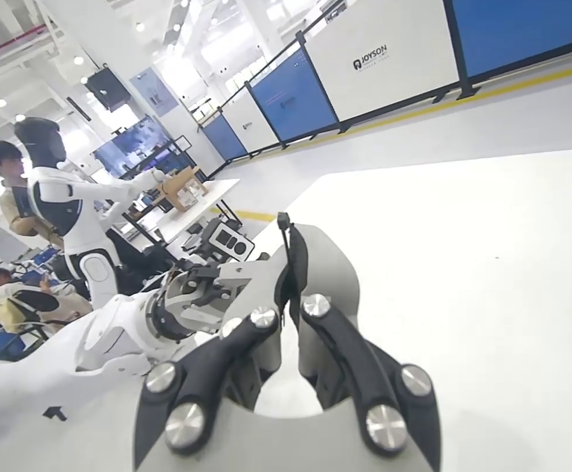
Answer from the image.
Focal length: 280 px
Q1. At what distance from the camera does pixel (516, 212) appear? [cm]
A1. approximately 34.0 centimeters

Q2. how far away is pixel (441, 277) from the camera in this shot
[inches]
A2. approximately 13.1 inches

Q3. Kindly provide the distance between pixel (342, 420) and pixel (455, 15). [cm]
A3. approximately 280.7 centimeters

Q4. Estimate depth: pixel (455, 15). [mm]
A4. approximately 1954 millimeters

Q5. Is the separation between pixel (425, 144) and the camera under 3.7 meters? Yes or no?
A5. yes

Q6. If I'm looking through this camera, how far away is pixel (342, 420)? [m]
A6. approximately 0.054 meters

